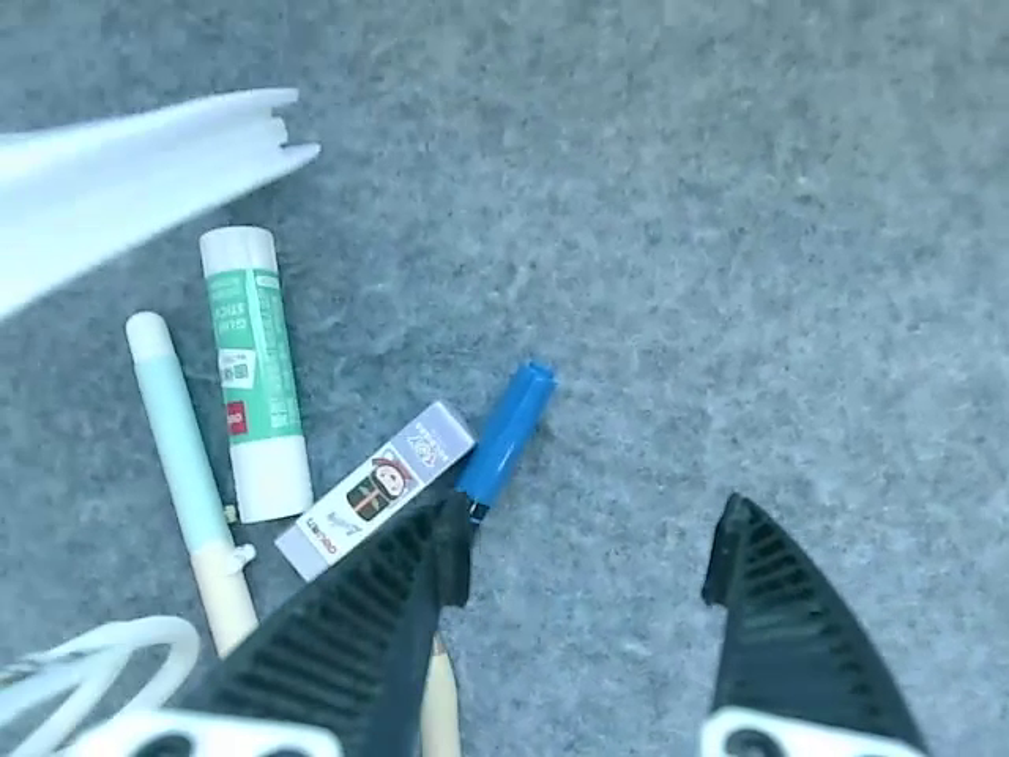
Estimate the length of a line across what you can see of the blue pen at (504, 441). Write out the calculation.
Physical span ~ 1.2 cm
Opposite edges: (482, 429), (521, 450)
Span in the image = sqrt((521 - 482)**2 + (450 - 429)**2) = 44 px
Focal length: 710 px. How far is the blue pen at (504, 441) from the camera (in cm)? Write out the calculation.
Depth = focal length * physical span / span in the image = 710 * 1.2 / 44 = 19.4 cm
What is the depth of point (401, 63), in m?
0.21
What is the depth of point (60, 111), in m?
0.23
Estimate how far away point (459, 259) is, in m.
0.21
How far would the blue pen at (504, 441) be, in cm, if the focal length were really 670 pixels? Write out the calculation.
Depth = focal length * physical span / span in the image = 670 * 1.2 / 44 = 18.3 cm
